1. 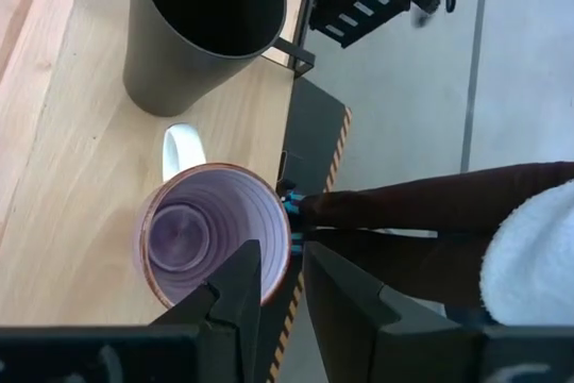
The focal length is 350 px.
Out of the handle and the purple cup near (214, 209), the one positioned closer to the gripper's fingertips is the handle.
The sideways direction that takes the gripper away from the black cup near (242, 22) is right.
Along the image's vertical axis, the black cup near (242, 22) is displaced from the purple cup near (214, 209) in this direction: up.
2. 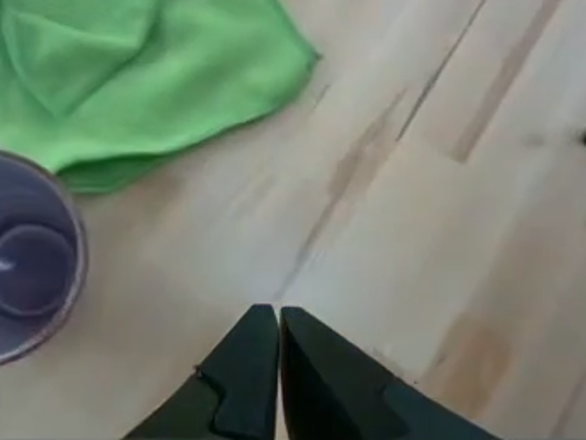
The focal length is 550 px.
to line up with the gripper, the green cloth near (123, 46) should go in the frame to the right.
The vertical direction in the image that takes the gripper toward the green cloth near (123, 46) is up.
